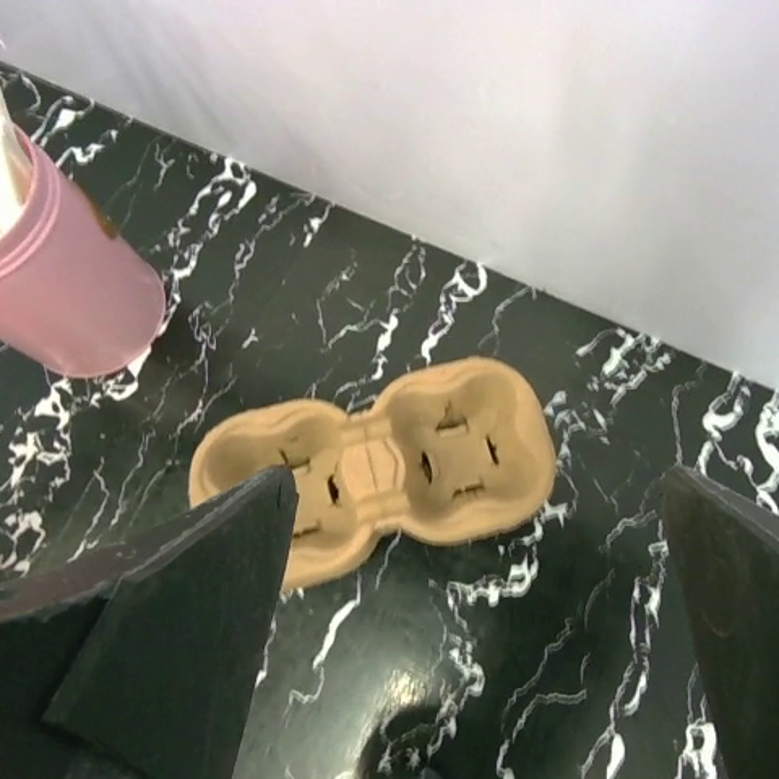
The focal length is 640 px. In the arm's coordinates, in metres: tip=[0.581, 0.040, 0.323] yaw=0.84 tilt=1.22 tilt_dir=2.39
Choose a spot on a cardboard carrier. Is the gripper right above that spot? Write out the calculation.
Cardboard carrier: pixel (372, 463)
Spot straight below the gripper: (457, 577)
Error right in the image ≈ -0.052 m
Error up in the image ≈ 0.059 m
Image right, in the arm's axes = (cos(yaw), sin(yaw)) = (cos(0.84), sin(0.84)) = (0.667, 0.745)
Image up, in the arm's axes = (-sin(yaw), cos(yaw)) = (-0.745, 0.667)
Move = error right × image right + error up × image up = -0.052 × (0.667, 0.745) + 0.059 × (-0.745, 0.667) = (-0.079, 0.001) m
Goal = tip + move = (0.581, 0.040) + (-0.079, 0.001) = (0.502, 0.041) m
Length of the move = √((-0.079)² + 0.001²) = 0.079 m
Lined up (within 0.02 m)? 0.079 ≥ 0.02, so no
